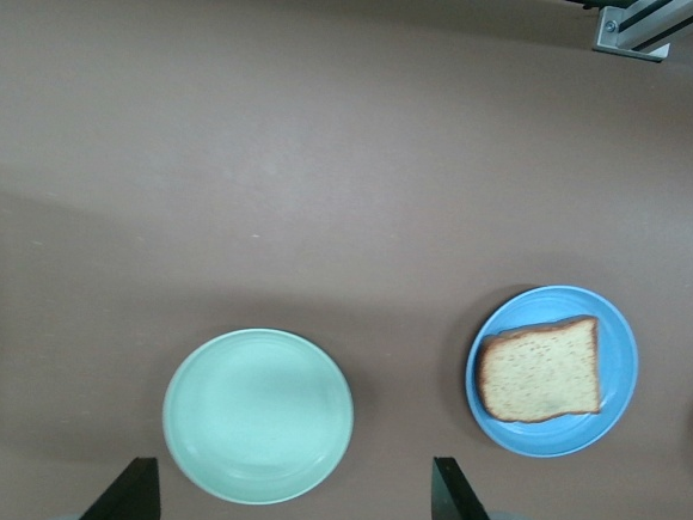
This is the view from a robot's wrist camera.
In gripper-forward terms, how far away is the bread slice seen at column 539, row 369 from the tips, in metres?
about 0.347m
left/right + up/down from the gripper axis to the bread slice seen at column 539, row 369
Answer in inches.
right 9.7in; down 2.2in
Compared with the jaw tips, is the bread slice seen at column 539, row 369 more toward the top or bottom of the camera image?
top
